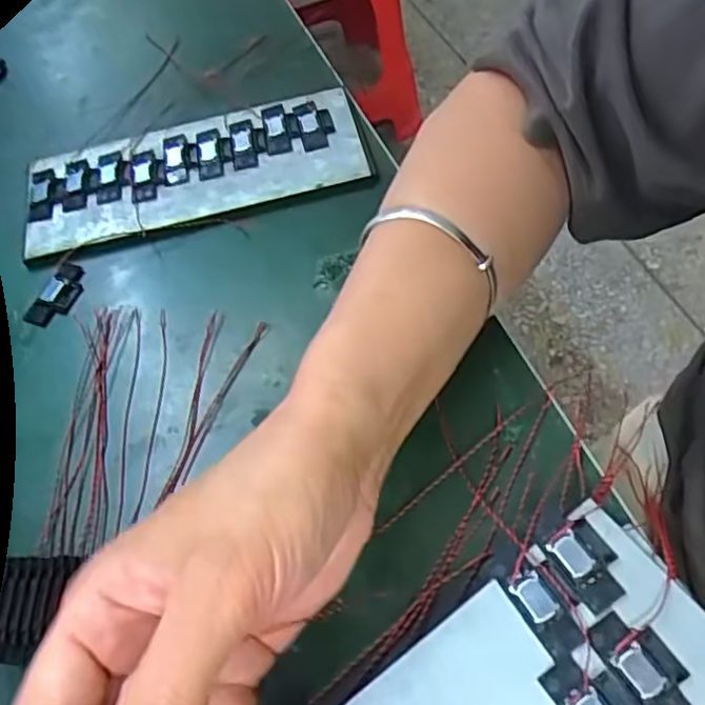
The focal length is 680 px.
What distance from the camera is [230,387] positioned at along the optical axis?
328mm

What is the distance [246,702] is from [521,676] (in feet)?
0.311

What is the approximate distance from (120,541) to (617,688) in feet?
0.559

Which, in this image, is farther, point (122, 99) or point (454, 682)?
point (122, 99)

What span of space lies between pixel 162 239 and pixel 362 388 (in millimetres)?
197

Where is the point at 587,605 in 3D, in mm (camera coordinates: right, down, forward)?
(84, 90, 245)

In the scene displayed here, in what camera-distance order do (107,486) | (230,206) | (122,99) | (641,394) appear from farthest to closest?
(641,394)
(122,99)
(230,206)
(107,486)

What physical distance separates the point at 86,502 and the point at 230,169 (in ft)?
0.662

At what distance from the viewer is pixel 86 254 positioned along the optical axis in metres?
0.381

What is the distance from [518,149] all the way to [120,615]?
9.79 inches

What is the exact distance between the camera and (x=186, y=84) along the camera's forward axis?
44.5 centimetres

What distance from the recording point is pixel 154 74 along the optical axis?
47.0cm

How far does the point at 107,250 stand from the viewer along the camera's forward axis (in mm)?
379

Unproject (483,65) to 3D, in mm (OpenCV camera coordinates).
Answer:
(62, -135, 323)

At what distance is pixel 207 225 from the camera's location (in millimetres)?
381

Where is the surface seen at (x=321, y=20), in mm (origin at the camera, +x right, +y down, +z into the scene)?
(-78, -838, 1727)

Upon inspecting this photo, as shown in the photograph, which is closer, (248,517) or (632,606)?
(248,517)

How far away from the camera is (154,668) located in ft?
0.555

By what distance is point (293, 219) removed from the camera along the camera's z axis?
15.08 inches

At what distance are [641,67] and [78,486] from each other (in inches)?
11.52

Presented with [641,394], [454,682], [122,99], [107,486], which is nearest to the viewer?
[454,682]

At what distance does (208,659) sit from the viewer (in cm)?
17.2

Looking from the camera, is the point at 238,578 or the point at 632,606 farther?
the point at 632,606
